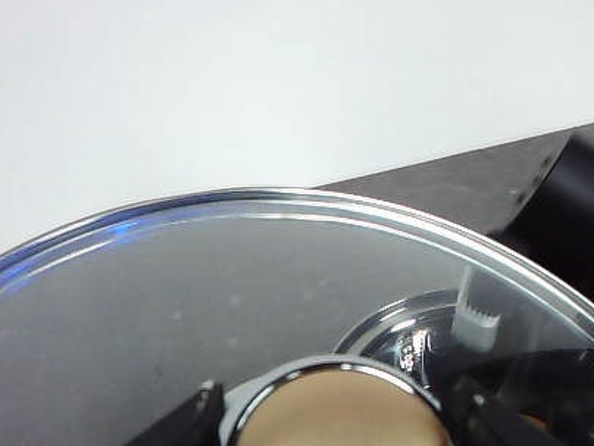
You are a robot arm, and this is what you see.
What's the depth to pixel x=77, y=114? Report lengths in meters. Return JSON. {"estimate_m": 0.769}
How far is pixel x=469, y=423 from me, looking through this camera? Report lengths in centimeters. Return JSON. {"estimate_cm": 10.7}
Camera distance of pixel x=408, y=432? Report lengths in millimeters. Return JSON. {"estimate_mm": 110}
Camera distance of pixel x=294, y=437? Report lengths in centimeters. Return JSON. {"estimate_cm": 10.9}
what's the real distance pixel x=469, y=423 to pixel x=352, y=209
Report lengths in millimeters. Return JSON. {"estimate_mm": 122}
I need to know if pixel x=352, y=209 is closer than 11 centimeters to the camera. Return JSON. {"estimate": false}
